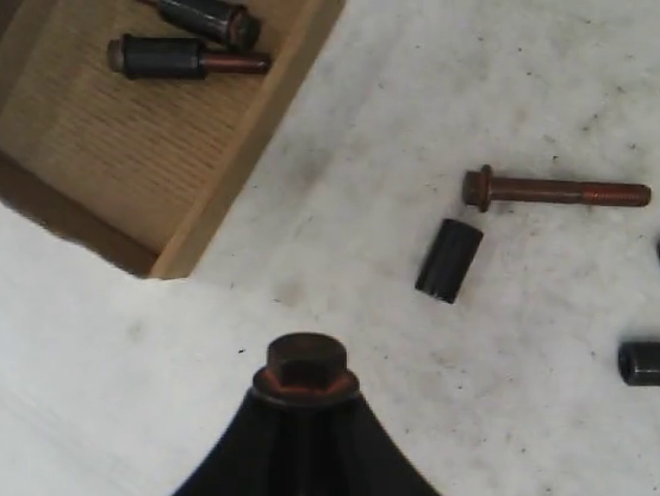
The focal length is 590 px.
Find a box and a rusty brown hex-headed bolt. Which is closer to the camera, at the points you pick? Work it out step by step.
Box: pixel (132, 169), depth ~ 28.3 cm
Rusty brown hex-headed bolt: pixel (481, 187), depth ~ 24.3 cm
Depths: 24.3 < 28.3
Answer: rusty brown hex-headed bolt
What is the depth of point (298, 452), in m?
0.102
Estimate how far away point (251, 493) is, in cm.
7.8
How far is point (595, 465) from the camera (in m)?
0.247
